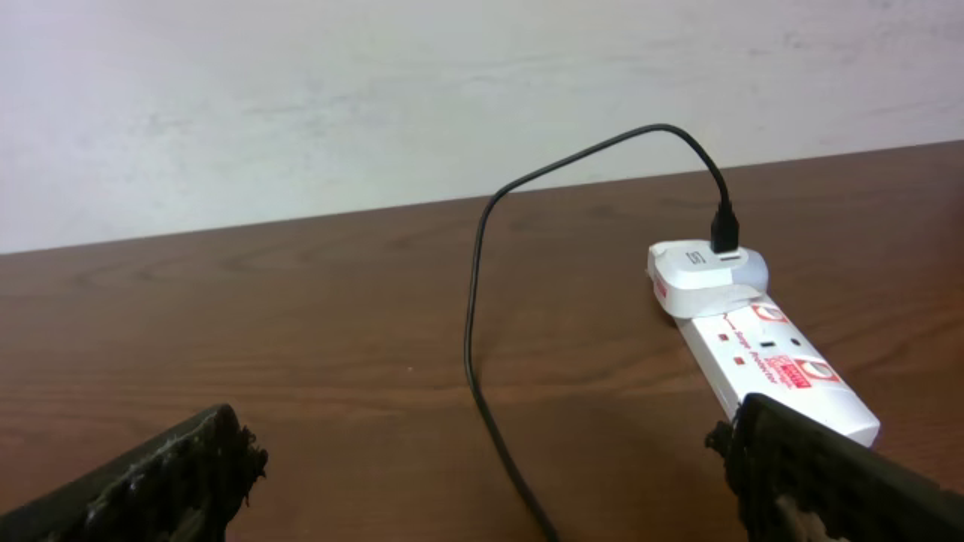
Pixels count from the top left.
> Where's the white adapter block at (755, 354) relative to the claw, left or right?
right
> tool tip to the black plug, distance please
Measure in m.
0.299
> how far till the fingertips are even with the white adapter block at (755, 354)
Measure in m.
0.178
